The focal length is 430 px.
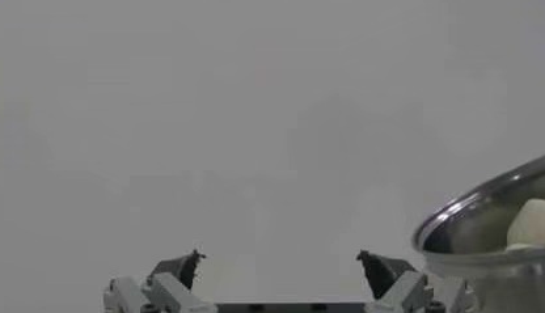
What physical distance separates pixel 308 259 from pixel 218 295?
134 millimetres

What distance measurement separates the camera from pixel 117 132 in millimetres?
569

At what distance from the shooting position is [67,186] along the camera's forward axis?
0.566m

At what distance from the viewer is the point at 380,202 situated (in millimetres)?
631

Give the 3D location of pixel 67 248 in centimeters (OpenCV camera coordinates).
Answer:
(-27.7, 12.4, 56.8)

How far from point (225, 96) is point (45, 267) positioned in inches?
13.25

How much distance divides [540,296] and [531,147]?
1.626 ft

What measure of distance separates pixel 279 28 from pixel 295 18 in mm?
26

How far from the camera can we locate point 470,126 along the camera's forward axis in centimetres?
66.4

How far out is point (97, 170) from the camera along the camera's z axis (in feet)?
1.864

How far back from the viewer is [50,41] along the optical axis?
0.560m

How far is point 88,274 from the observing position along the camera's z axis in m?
0.570

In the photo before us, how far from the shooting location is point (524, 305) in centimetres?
25.2

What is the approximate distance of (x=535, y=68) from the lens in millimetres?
675

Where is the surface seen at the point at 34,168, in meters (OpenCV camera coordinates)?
(-0.318, 0.016, 0.563)

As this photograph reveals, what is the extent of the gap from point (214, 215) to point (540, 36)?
0.561 meters

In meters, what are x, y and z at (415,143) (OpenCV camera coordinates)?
(0.212, -0.019, 0.650)

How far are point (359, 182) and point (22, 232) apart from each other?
1.538 ft
